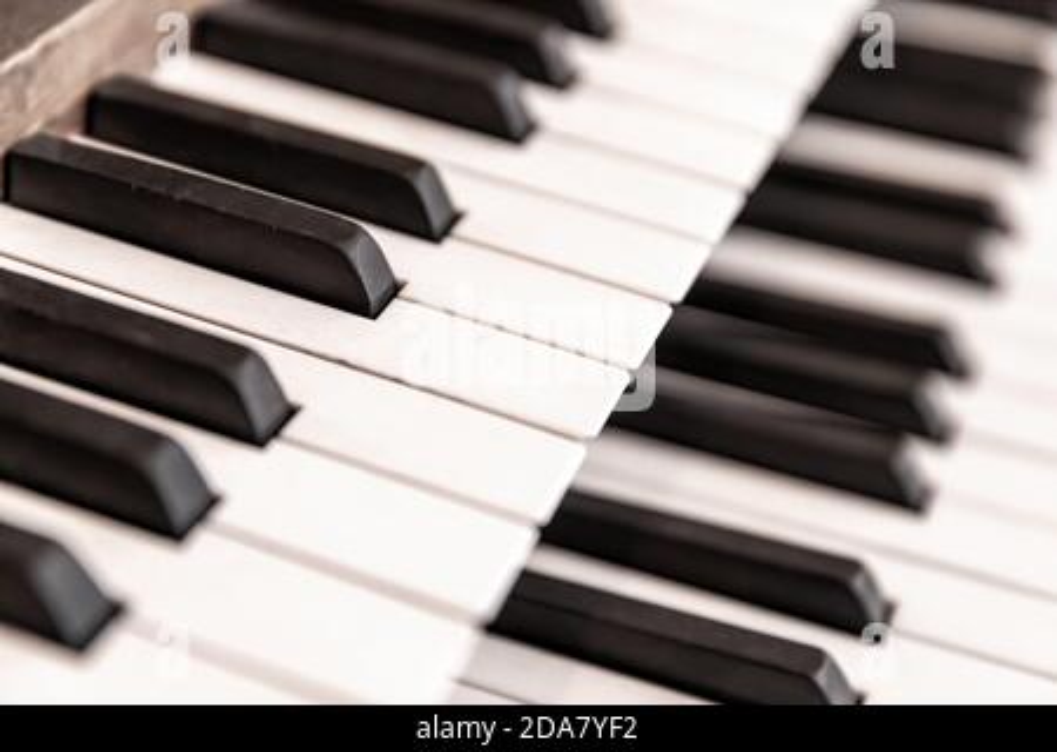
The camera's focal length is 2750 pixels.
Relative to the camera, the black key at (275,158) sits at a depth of 567 mm.
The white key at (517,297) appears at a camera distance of 554 mm.
